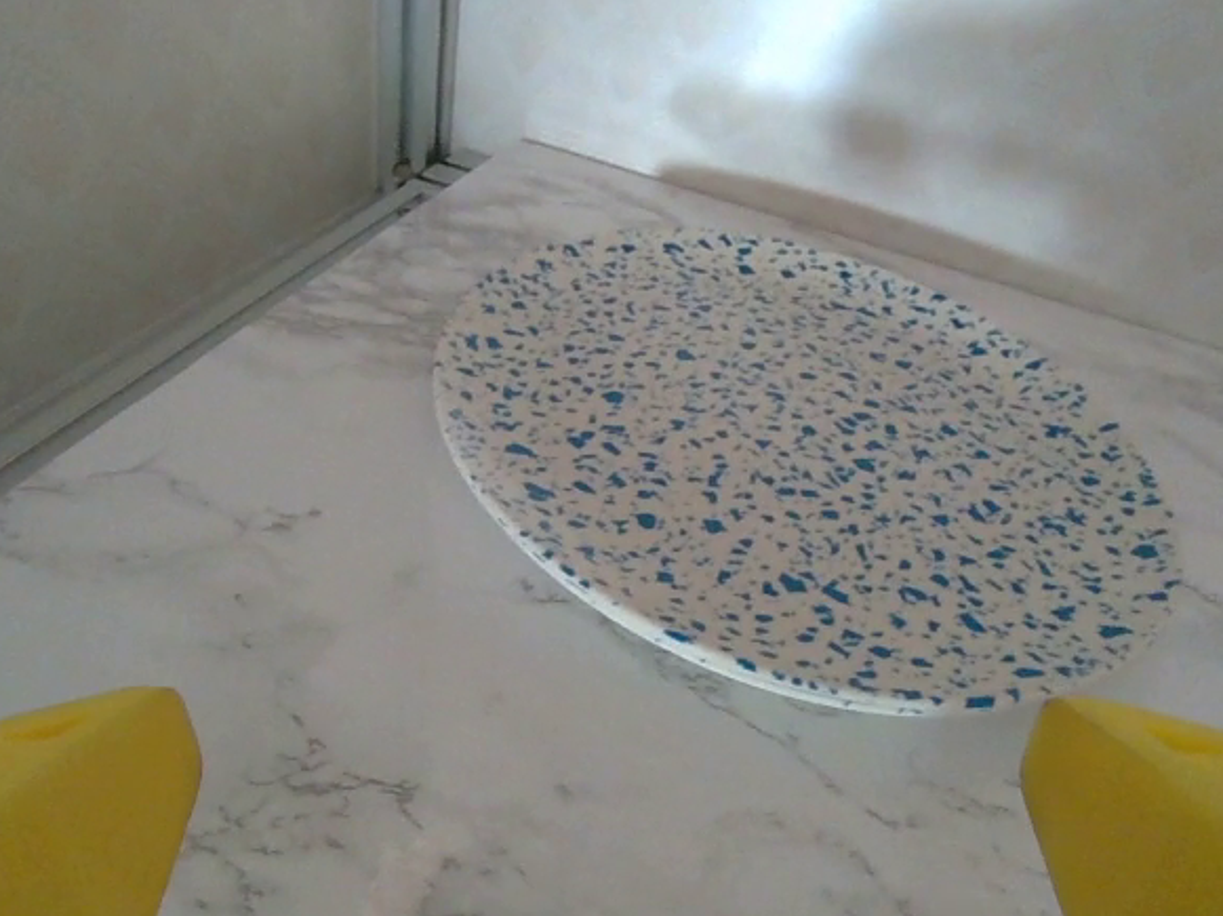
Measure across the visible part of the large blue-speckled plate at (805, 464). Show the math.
True size ≈ 23.9 cm
Edge pixels: (436, 349), (1171, 595)
Size in the image = sqrt((1171 - 436)^2 + (595 - 349)^2) = 775 px
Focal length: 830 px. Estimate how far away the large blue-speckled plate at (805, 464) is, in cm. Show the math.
Depth = focal length * true size / size in the image = 830 * 23.9 / 775 = 25.6 cm
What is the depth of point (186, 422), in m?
0.260
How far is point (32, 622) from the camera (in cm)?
19.8
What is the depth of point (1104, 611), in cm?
23.9
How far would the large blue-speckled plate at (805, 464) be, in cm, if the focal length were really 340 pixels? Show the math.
Depth = focal length * true size / size in the image = 340 * 23.9 / 775 = 10.5 cm
